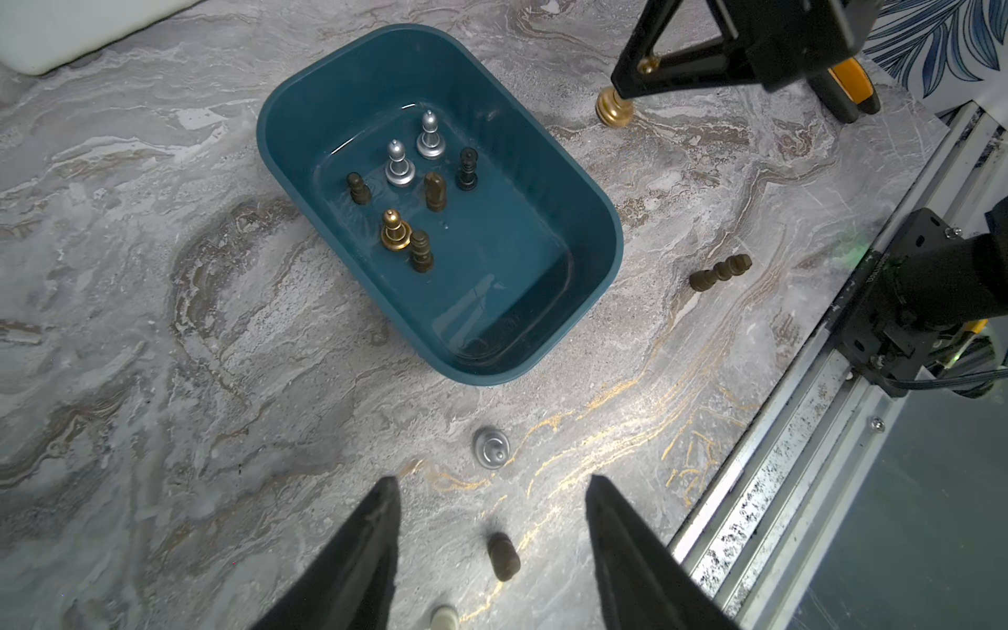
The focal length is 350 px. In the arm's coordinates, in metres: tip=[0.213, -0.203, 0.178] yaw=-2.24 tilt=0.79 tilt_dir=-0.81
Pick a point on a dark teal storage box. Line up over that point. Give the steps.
Dark teal storage box: pixel (526, 237)
Going straight down, the gripper lands at: (464, 447)
Gap right in the image ≈ 0.047 m
Gap up in the image ≈ 0.155 m
Image right, in the arm's axes = (cos(yaw), sin(yaw)) = (cos(-2.24), sin(-2.24)) = (-0.620, -0.784)
Image up, in the arm's axes = (-sin(yaw), cos(yaw)) = (0.784, -0.620)
Move = gap right * image right + gap up * image up = 0.047 * (-0.620, -0.784) + 0.155 * (0.784, -0.620) = (0.092, -0.133) m
New position = tip + move = (0.213, -0.203) + (0.092, -0.133) = (0.305, -0.336) m
Distance to move = sqrt(0.092^2 + (-0.133)^2) = 0.162 m
Lined up already (within 0.02 m)? 0.162 >= 0.02, so no
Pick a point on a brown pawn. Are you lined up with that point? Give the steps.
Brown pawn: pixel (436, 182)
Going straight down, the gripper lands at: (464, 447)
Gap right in the image ≈ -0.029 m
Gap up in the image ≈ 0.175 m
Image right, in the arm's axes = (cos(yaw), sin(yaw)) = (cos(-2.24), sin(-2.24)) = (-0.620, -0.784)
Image up, in the arm's axes = (-sin(yaw), cos(yaw)) = (0.784, -0.620)
Move = gap right * image right + gap up * image up = -0.029 * (-0.620, -0.784) + 0.175 * (0.784, -0.620) = (0.155, -0.086) m
New position = tip + move = (0.213, -0.203) + (0.155, -0.086) = (0.368, -0.289) m
Distance to move = sqrt(0.155^2 + (-0.086)^2) = 0.177 m
Lined up (within 0.02 m)? 0.177 >= 0.02, so no
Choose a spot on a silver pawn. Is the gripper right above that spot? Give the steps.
Silver pawn: pixel (428, 140)
Going straight down, the gripper lands at: (464, 447)
Gap right in the image ≈ -0.038 m
Gap up in the image ≈ 0.225 m
Image right, in the arm's axes = (cos(yaw), sin(yaw)) = (cos(-2.24), sin(-2.24)) = (-0.620, -0.784)
Image up, in the arm's axes = (-sin(yaw), cos(yaw)) = (0.784, -0.620)
Move = gap right * image right + gap up * image up = -0.038 * (-0.620, -0.784) + 0.225 * (0.784, -0.620) = (0.200, -0.110) m
New position = tip + move = (0.213, -0.203) + (0.200, -0.110) = (0.413, -0.313) m
Distance to move = sqrt(0.200^2 + (-0.110)^2) = 0.228 m
Lined up (within 0.02 m)? 0.228 >= 0.02, so no
